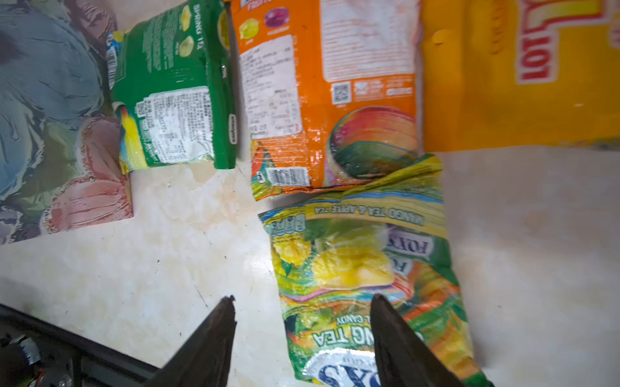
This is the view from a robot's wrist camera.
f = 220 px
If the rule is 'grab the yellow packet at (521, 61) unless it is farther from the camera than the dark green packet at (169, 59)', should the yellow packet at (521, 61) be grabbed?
yes

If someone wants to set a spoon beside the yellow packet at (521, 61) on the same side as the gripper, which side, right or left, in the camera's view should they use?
left

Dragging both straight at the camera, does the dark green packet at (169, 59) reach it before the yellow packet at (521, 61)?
no

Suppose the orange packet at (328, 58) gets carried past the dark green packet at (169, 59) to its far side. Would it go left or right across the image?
left

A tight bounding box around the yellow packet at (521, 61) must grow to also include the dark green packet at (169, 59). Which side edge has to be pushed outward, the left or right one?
left

